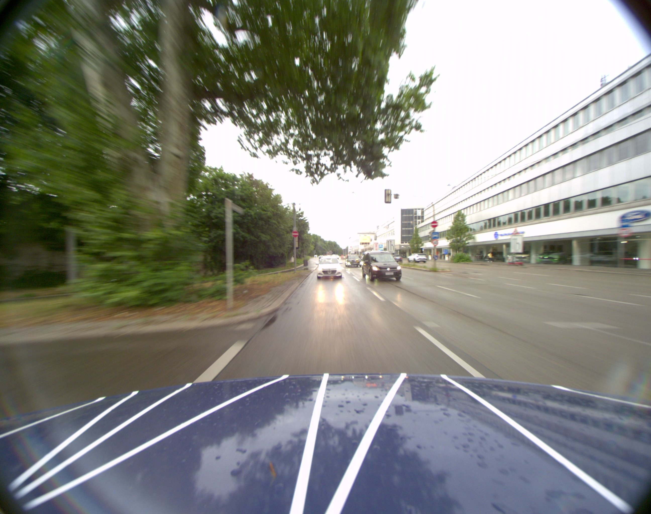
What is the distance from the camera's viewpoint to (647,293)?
832cm

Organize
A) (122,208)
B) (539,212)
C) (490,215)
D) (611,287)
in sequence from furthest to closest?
(490,215) → (539,212) → (611,287) → (122,208)

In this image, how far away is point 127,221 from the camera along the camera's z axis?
6.72 m

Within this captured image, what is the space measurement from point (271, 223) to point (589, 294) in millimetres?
24257

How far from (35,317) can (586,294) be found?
17.5 m

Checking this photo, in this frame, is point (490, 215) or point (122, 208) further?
point (490, 215)

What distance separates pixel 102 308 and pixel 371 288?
9.67 m

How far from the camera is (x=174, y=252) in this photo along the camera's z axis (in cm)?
743

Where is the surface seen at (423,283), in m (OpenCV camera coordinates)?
(5.23, 1.28, 12.34)

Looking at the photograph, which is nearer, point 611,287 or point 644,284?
point 611,287

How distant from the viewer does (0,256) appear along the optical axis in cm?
1258

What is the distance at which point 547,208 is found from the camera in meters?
28.2

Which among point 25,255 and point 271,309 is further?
point 25,255

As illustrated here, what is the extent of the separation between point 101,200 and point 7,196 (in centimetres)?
1133

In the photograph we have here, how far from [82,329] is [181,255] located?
2907 millimetres

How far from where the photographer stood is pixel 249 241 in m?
23.6

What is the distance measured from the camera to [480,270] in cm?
1977

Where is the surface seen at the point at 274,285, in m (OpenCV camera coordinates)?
(-2.75, 1.40, 12.15)

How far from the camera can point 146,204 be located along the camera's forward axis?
22.4 feet

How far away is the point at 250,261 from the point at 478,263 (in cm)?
3235

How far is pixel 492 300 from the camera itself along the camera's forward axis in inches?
305

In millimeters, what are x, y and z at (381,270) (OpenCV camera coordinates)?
(3223, 629, 13378)

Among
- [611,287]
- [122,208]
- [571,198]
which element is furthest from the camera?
[571,198]
